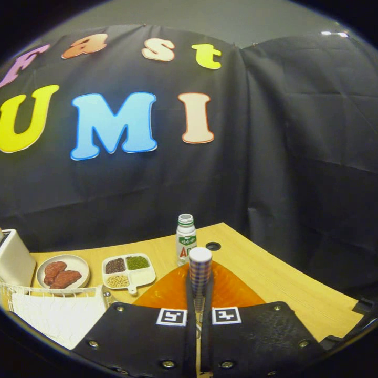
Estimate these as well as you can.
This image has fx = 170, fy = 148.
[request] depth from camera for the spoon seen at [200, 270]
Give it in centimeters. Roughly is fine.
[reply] 10
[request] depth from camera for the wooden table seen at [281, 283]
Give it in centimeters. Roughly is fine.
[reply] 35
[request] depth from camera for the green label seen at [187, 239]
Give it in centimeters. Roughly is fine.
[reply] 41
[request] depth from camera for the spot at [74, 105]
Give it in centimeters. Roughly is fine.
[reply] 48
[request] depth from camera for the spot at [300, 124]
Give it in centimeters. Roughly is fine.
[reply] 58
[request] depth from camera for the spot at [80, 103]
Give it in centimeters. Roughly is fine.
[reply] 49
